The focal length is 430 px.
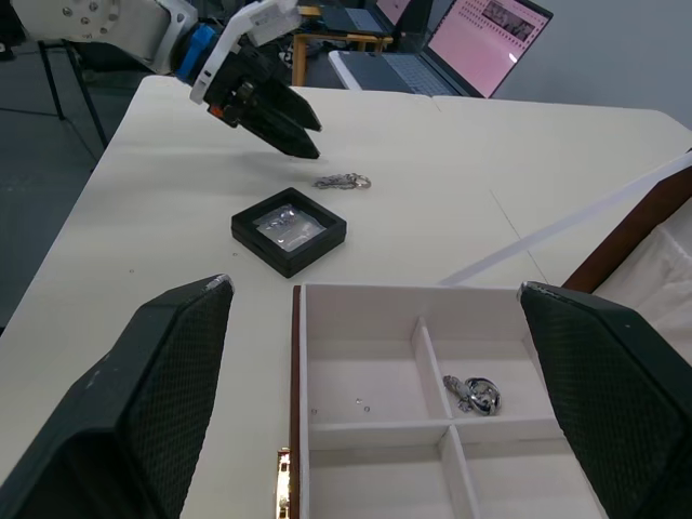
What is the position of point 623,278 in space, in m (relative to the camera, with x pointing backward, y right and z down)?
(-0.250, 0.167, 0.011)

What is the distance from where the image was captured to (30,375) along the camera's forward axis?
0.246 metres

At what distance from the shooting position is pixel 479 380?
0.264 m

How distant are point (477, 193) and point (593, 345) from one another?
39.7 centimetres

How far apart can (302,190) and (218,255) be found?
0.116 metres

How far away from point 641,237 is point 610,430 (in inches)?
8.56

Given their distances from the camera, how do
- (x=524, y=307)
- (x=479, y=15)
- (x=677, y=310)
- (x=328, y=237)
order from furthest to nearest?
(x=479, y=15) → (x=328, y=237) → (x=677, y=310) → (x=524, y=307)

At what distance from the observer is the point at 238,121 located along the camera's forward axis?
14.67 inches

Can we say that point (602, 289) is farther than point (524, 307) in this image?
Yes

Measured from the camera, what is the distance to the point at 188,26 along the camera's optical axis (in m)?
0.343

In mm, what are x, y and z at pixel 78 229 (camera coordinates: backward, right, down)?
(-338, -214, -25)

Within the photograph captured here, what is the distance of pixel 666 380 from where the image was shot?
6.2cm

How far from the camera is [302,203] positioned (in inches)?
14.67

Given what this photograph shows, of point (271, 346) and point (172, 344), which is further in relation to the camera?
point (271, 346)

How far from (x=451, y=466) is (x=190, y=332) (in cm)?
19.0

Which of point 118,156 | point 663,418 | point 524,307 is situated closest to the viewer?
point 663,418

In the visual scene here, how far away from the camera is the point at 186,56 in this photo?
0.350 meters

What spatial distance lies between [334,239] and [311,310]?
0.108 metres

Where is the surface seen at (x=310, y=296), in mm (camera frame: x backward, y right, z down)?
(-249, -20, 21)

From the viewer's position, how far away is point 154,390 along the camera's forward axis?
6.2cm

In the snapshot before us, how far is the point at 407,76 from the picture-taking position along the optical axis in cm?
107.2

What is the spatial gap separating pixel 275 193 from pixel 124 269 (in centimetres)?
15.1

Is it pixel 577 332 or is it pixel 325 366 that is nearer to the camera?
pixel 577 332
